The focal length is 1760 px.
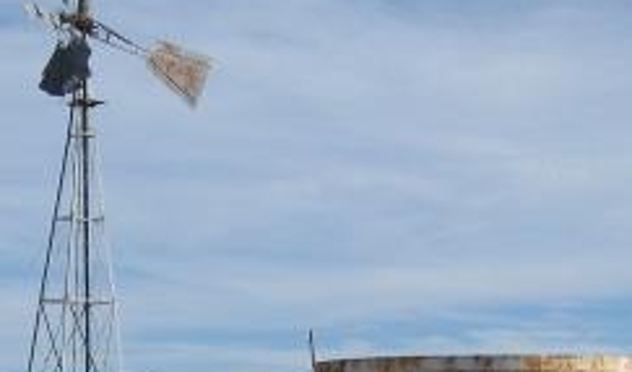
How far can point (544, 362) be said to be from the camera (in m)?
24.7

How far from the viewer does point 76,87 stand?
1159 inches

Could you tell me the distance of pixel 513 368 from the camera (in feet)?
81.2

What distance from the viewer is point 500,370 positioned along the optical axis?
24739mm
